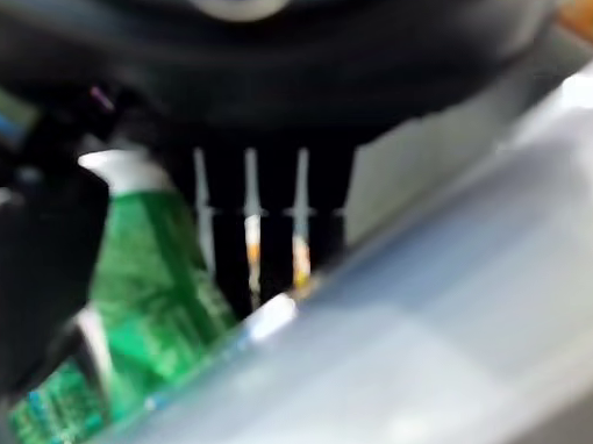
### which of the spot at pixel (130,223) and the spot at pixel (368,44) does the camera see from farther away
the spot at pixel (130,223)

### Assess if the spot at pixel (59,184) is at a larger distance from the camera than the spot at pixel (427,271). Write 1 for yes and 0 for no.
0

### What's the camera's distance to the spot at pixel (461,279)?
6.3 cm

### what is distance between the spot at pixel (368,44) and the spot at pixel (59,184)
4.8 cm

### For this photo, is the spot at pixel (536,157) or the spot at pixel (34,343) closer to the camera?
the spot at pixel (34,343)

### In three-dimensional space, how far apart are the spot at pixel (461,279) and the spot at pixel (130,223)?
6.8 cm

